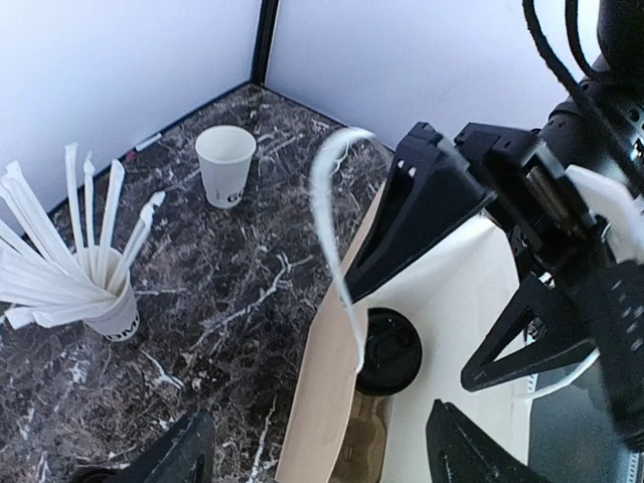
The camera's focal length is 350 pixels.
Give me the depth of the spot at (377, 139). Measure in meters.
0.819 m
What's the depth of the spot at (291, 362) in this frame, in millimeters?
426 mm
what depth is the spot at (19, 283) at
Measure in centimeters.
21.2 cm
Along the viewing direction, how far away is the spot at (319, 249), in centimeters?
54.1 cm
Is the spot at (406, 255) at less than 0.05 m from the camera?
no
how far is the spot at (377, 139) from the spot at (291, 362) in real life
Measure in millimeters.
598 mm
